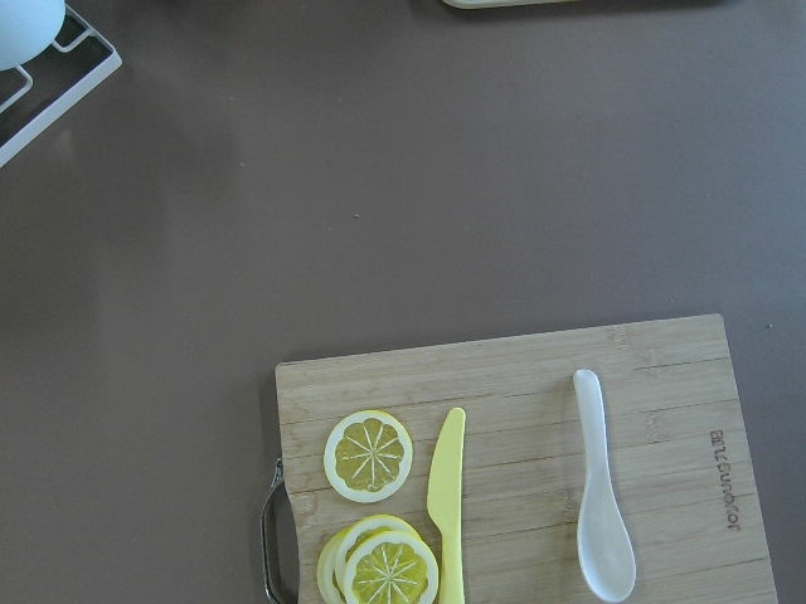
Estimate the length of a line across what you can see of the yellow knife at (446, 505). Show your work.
Real span ≈ 2.2 cm
Endpoints: (427, 505), (461, 505)
Span in the image = 461 - 427 = 34 px
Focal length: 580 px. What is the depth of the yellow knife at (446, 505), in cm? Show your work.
Depth = focal length × real span / span in the image = 580 × 2.2 / 34 = 37.5 cm
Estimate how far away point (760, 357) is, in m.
0.45
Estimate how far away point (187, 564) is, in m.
0.37
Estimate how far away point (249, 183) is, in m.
0.42
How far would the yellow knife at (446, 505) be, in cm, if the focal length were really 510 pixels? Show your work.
Depth = focal length × real span / span in the image = 510 × 2.2 / 34 = 33.0 cm
